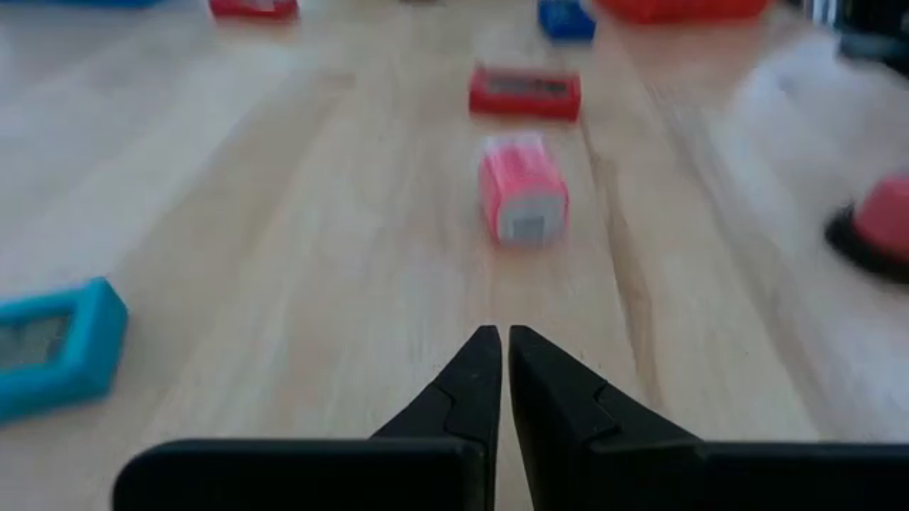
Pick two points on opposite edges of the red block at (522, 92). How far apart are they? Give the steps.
Physical span ≈ 6.1 cm
Edges: (470, 88), (580, 97)
Span in pixels = √((580 − 470)² + (97 − 88)²) = 110 px
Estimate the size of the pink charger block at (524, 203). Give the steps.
Physical span ≈ 4.6 cm
Edges: (516, 133), (530, 244)
Span in pixels = √((530 − 516)² + (244 − 133)²) = 112 px
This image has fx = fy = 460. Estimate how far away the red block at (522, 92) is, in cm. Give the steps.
Distance from the camera = focal length × physical span / span in pixels = 460 × 6.1 / 110 = 25.5 cm
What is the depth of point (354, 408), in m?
0.132
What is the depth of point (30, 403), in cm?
12.3
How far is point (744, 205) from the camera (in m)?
0.207
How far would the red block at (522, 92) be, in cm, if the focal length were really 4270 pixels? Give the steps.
Distance from the camera = focal length × physical span / span in pixels = 4270 × 6.1 / 110 = 236.8 cm
